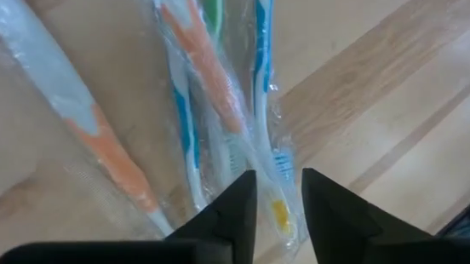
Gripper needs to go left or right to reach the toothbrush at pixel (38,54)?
Left
